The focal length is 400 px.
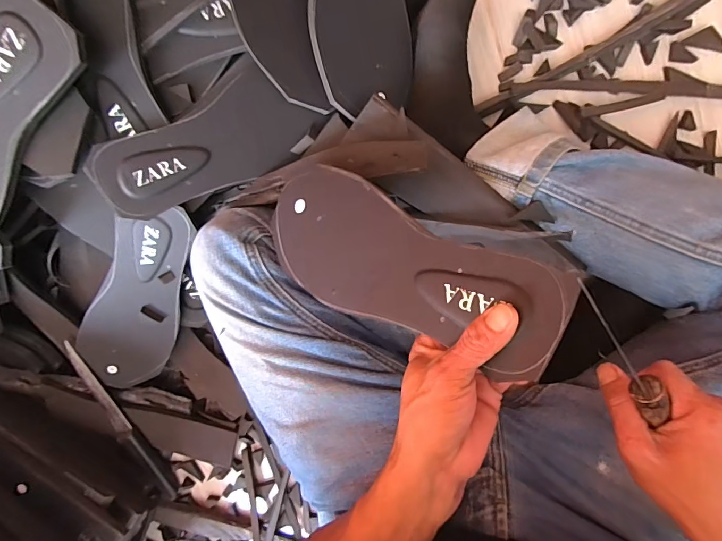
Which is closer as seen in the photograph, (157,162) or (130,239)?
(157,162)

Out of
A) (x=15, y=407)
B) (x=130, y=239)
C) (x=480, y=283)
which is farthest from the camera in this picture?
(x=15, y=407)

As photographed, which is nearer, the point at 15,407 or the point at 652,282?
the point at 652,282

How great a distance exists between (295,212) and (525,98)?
0.301 metres

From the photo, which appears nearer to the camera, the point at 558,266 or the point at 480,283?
the point at 480,283

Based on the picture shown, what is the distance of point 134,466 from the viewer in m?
0.528

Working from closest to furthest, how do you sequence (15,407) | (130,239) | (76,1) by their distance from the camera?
(76,1)
(130,239)
(15,407)

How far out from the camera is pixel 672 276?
339 millimetres

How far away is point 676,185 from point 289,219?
13.41 inches

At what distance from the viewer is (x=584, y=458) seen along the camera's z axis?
348mm

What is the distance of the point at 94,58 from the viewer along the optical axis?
1.122ft

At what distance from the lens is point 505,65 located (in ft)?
1.449

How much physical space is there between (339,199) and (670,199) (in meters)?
0.284

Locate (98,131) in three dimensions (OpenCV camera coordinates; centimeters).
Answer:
(-23.8, -12.6, 35.8)

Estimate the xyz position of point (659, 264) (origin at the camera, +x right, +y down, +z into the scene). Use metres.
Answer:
(0.257, -0.005, 0.342)

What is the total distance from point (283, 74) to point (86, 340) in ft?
1.240

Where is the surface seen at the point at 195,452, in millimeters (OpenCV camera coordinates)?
(-222, 244, 530)

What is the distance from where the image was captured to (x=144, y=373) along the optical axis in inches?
19.64

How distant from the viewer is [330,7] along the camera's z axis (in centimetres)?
35.5

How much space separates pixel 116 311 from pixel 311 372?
0.253m

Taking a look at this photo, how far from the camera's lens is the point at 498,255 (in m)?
0.254

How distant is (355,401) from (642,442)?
8.74 inches

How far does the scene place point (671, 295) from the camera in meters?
0.353
